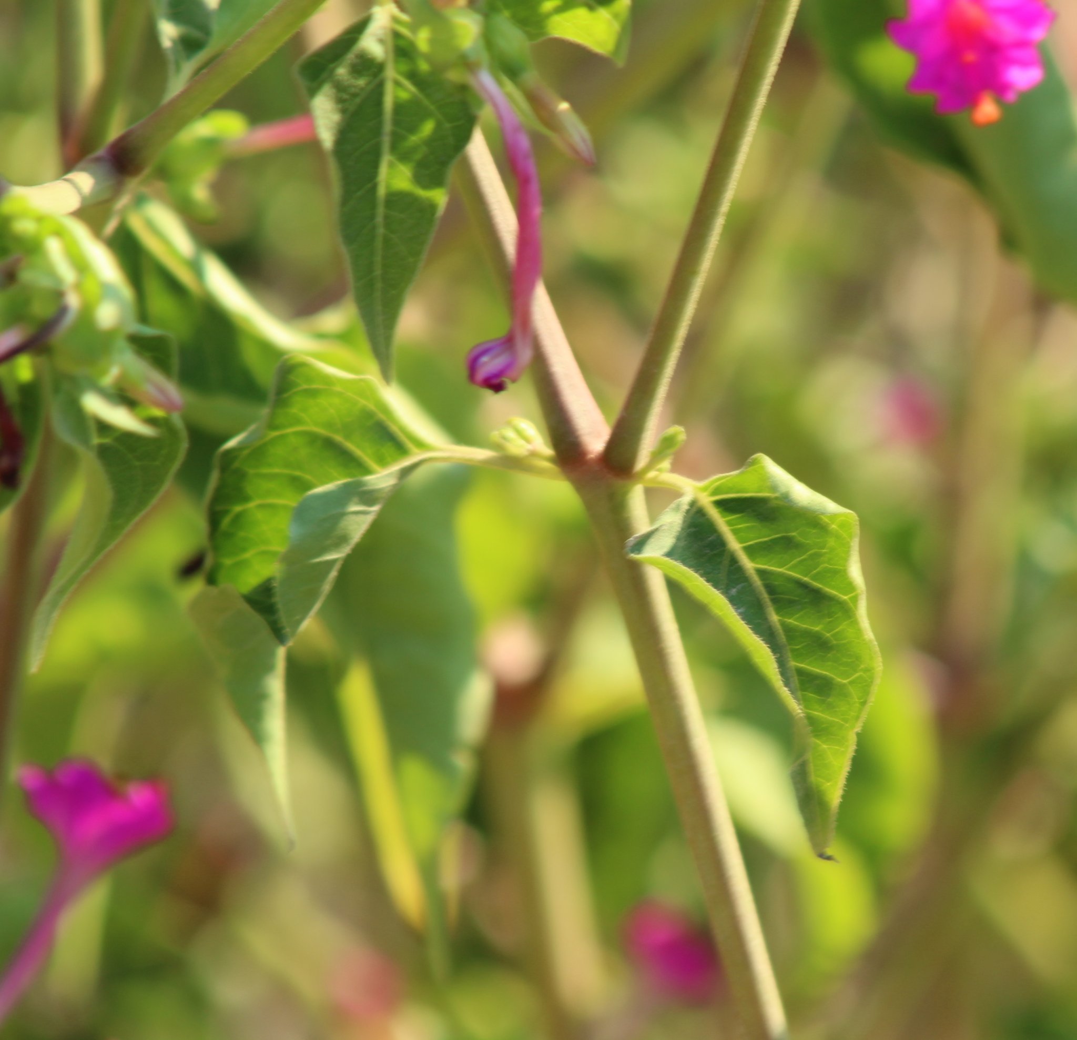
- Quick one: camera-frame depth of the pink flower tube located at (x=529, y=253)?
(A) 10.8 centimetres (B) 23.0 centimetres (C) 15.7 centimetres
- B
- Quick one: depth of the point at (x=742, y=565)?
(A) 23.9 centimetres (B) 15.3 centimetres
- A
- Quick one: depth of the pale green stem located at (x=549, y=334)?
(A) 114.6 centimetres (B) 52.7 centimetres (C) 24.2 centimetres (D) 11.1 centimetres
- C
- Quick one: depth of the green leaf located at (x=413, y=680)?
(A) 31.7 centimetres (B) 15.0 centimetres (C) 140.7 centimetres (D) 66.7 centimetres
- A
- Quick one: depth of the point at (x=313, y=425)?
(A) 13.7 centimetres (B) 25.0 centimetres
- B
